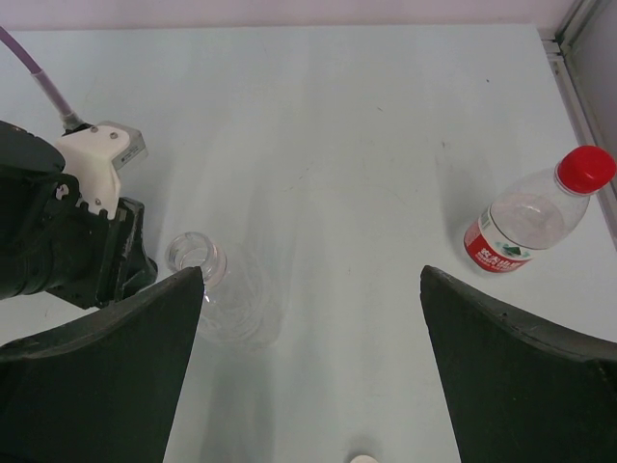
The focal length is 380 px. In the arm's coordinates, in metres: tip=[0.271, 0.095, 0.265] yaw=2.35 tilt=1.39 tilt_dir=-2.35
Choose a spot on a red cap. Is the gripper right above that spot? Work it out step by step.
Red cap: pixel (588, 168)
Where the gripper would land: (330, 373)
Offset right in the picture ≈ 0.187 m
Offset up in the picture ≈ 0.106 m
Picture right, in the arm's axes = (cos(yaw), sin(yaw)) = (cos(2.35), sin(2.35)) = (-0.703, 0.711)
Picture up, in the arm's axes = (-sin(yaw), cos(yaw)) = (-0.711, -0.703)
Move = offset right · picture right + offset up · picture up = 0.187 · (-0.703, 0.711) + 0.106 · (-0.711, -0.703) = (-0.207, 0.058) m
Goal = tip + move = (0.271, 0.095) + (-0.207, 0.058) = (0.064, 0.153) m
Distance to move = √((-0.207)² + 0.058²) = 0.215 m
Lined up (within 0.02 m)? 0.215 ≥ 0.02, so no
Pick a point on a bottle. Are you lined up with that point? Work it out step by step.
Bottle: pixel (534, 214)
Where the gripper would land: (330, 373)
Offset right in the picture ≈ 0.173 m
Offset up in the picture ≈ 0.103 m
Picture right, in the arm's axes = (cos(yaw), sin(yaw)) = (cos(2.35), sin(2.35)) = (-0.703, 0.711)
Picture up, in the arm's axes = (-sin(yaw), cos(yaw)) = (-0.711, -0.703)
Move = offset right · picture right + offset up · picture up = 0.173 · (-0.703, 0.711) + 0.103 · (-0.711, -0.703) = (-0.195, 0.051) m
Goal = tip + move = (0.271, 0.095) + (-0.195, 0.051) = (0.076, 0.146) m
Distance to move = √((-0.195)² + 0.051²) = 0.202 m
Lined up (within 0.02 m)? 0.202 ≥ 0.02, so no
